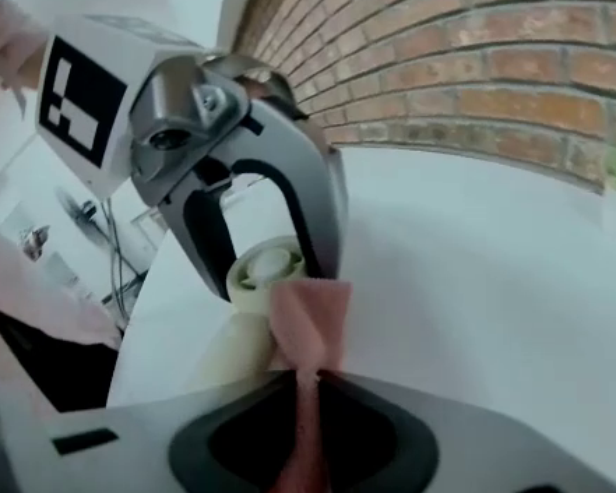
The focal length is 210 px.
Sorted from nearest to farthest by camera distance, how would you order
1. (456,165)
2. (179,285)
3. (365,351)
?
(365,351), (179,285), (456,165)

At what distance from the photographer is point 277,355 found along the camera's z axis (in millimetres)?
114

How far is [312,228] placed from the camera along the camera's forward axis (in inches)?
4.34

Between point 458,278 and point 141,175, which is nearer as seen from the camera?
point 141,175

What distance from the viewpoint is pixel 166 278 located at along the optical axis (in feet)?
0.937

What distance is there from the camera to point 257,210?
1.300 feet

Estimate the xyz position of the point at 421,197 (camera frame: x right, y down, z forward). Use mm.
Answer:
(147, -66, 254)

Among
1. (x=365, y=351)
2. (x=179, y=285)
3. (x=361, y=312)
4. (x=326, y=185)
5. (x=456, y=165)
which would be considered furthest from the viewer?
(x=456, y=165)

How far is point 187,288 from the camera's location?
0.804 feet

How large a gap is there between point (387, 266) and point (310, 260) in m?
0.087

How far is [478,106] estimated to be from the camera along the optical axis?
0.835ft

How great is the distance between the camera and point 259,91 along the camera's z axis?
0.095 meters

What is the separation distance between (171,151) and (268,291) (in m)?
0.096

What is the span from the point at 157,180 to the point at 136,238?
238.9 centimetres

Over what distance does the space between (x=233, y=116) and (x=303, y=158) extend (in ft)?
0.126

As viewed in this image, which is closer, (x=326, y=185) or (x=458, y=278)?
(x=326, y=185)

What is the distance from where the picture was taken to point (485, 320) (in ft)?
0.346

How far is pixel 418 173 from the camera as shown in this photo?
0.318 metres

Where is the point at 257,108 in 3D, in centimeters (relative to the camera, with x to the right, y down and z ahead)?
(-2.3, -6.4, 8.7)

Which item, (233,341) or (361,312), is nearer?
(233,341)

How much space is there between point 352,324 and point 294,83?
897mm

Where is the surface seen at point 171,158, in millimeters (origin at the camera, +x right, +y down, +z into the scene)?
(-74, -49, 99)

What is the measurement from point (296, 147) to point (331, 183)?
0.076 feet
